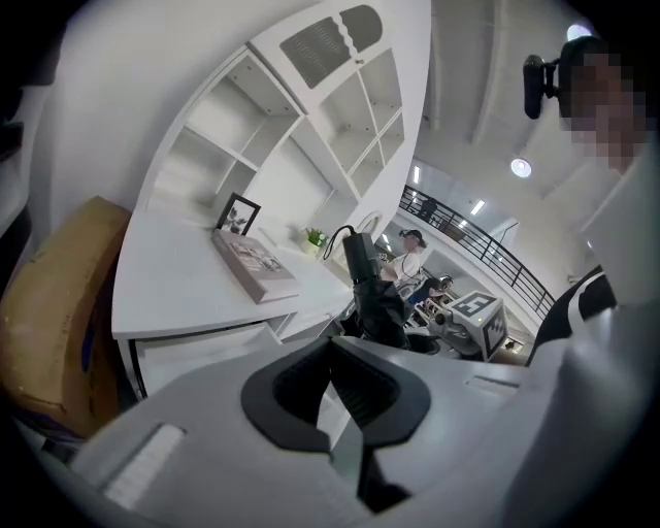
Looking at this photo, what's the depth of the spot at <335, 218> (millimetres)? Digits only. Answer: 1118
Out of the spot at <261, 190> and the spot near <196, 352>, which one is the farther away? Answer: spot at <261, 190>
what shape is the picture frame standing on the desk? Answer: The picture frame is rectangular.
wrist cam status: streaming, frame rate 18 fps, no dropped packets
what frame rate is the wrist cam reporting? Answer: The wrist cam is reporting 18 fps.
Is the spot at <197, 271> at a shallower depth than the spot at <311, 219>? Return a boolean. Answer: true
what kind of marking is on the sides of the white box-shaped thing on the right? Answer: black-and-white square markers
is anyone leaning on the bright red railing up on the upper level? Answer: The railing on the upper level is black, not red, and I don't see anyone leaning on it.
